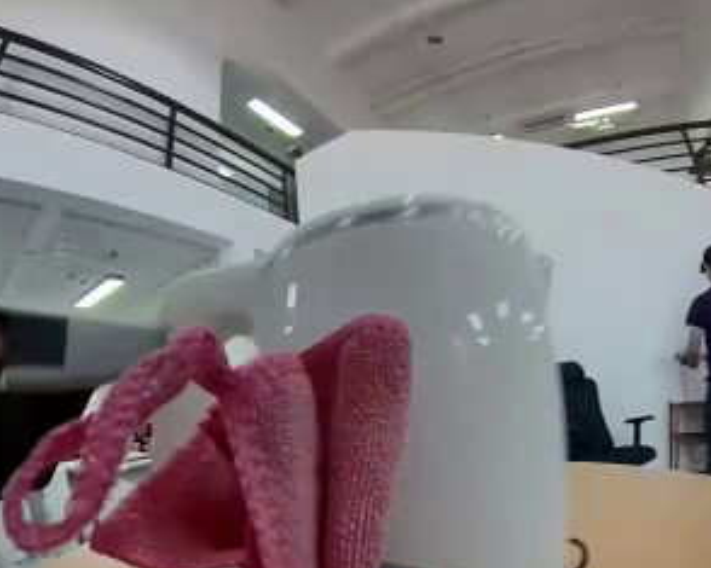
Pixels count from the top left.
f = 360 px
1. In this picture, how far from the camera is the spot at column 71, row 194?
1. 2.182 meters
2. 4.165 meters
1
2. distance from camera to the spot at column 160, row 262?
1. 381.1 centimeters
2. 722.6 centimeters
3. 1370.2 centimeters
1
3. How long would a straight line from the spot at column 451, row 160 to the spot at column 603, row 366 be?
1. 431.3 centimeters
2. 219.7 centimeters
2
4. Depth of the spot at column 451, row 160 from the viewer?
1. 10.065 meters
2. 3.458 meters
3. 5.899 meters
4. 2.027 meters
2
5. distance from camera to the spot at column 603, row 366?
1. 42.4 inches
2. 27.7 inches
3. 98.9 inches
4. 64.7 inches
3
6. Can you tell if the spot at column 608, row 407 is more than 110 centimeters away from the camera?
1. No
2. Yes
2
